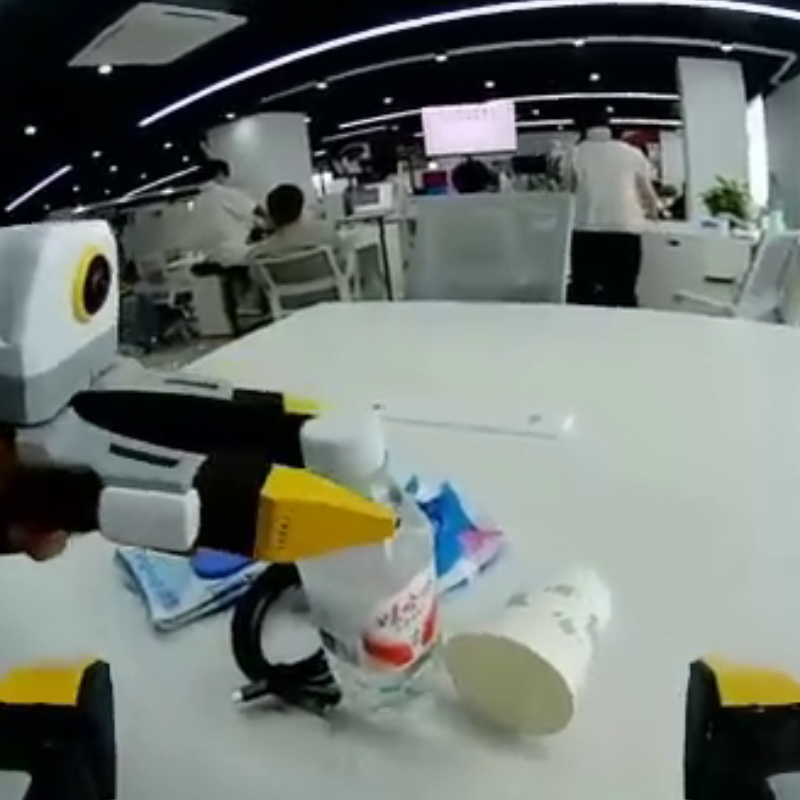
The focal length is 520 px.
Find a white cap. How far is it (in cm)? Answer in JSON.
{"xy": [340, 442], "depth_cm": 18.5}
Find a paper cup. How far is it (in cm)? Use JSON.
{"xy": [520, 671], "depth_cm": 22.7}
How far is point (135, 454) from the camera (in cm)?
15.1
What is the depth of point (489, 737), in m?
0.251
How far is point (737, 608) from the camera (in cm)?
29.2
